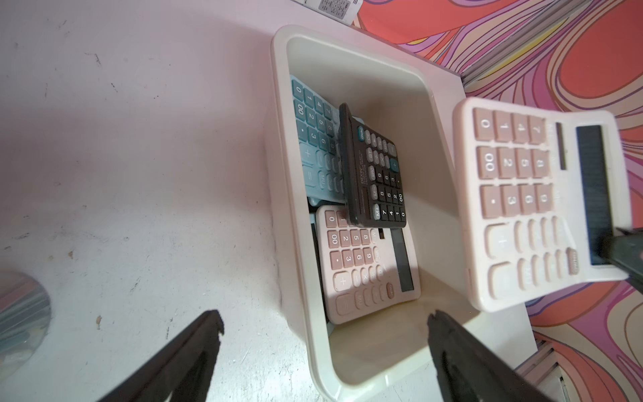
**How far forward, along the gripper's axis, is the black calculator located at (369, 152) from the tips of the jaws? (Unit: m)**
Depth-wise, along the approach, the black calculator located at (369, 152) lies in front of the fingers by 0.197 m.

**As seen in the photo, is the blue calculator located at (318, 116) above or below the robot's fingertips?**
The blue calculator located at (318, 116) appears above the robot's fingertips in the photo.

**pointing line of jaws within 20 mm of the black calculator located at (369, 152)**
no

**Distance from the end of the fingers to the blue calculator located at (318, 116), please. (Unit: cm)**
The blue calculator located at (318, 116) lies roughly 20.5 cm from the fingertips.

